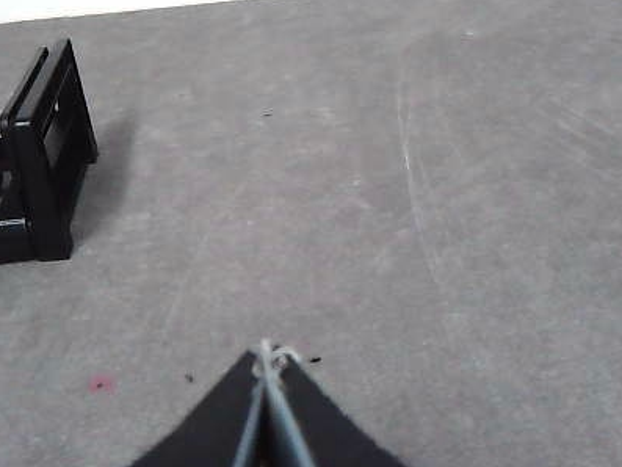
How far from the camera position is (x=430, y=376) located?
28.5 cm

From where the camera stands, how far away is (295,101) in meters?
0.510

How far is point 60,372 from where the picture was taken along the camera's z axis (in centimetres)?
29.3

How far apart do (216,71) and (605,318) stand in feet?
1.199

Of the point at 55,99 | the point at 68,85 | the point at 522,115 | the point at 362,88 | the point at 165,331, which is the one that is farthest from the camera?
the point at 362,88

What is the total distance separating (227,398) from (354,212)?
28.5cm

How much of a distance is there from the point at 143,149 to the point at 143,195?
5.8 centimetres

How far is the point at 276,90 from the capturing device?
52.8 cm

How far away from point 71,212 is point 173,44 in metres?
0.283

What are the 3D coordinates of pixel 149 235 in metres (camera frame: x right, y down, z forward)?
(-0.087, 0.001, 0.376)

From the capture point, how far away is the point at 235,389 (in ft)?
0.356

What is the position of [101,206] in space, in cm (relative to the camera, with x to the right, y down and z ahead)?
(-12.1, -1.6, 40.3)

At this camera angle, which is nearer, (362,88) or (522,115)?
(522,115)

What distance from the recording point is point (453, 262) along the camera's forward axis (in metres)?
0.346

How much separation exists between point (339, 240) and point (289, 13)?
38.3 centimetres

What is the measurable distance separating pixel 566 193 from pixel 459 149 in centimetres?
7.2

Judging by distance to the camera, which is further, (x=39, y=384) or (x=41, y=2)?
(x=41, y=2)

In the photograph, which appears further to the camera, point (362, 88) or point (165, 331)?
point (362, 88)

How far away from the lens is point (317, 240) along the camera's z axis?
36.6cm

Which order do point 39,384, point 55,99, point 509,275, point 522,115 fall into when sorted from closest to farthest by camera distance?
point 39,384 → point 509,275 → point 55,99 → point 522,115

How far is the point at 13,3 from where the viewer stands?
68.9 cm

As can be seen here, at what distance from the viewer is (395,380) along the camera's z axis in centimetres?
28.4

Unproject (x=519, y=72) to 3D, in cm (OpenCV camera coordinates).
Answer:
(15.2, -11.8, 52.8)
